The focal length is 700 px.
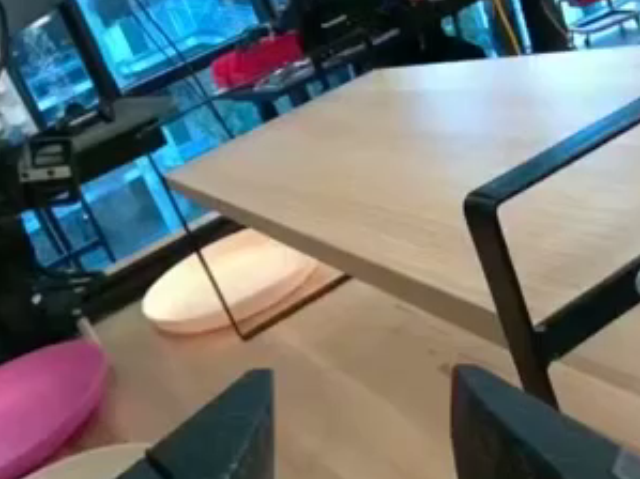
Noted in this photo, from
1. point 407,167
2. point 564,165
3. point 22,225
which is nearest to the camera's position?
point 564,165

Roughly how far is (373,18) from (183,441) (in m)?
2.72

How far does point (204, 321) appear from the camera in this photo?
0.60 m

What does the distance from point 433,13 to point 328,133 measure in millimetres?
2531

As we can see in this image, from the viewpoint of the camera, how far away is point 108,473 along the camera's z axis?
420 mm

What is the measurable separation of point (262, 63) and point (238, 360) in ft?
8.07

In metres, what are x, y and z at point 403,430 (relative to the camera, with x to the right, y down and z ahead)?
(0.046, 0.107, 0.385)

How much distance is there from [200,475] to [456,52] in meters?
2.97

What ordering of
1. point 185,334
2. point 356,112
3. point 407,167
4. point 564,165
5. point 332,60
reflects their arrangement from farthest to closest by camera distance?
point 332,60 → point 185,334 → point 356,112 → point 407,167 → point 564,165

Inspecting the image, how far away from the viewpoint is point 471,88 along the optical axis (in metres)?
0.41

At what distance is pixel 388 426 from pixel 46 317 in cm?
45.3

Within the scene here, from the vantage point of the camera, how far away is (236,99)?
2.75 metres

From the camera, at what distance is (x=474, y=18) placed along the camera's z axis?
3.12 meters

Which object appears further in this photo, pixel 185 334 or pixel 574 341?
pixel 185 334

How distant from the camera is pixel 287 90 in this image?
8.671ft

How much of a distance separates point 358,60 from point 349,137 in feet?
7.77

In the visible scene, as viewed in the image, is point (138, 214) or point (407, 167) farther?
point (138, 214)

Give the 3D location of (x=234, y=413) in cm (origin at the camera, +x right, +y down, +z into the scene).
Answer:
(-1.1, 2.2, 8.5)

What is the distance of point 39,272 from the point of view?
2.450ft

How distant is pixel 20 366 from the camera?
0.63 m

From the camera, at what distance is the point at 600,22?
3.55m

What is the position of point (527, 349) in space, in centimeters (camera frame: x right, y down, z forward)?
(5.2, 2.8, 17.4)

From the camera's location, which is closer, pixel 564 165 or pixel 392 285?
pixel 564 165
